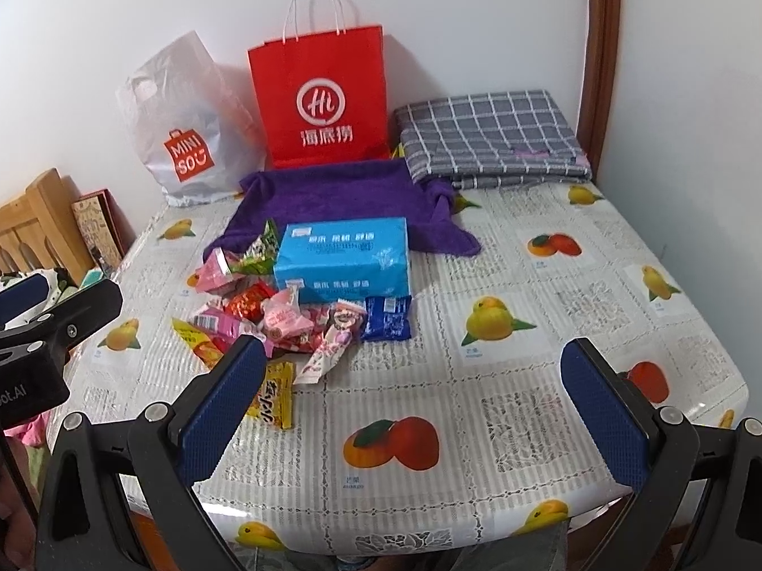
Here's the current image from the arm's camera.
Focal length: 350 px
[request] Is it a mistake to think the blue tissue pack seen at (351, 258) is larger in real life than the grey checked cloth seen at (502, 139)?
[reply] Yes
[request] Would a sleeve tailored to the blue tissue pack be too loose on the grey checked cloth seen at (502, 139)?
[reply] No
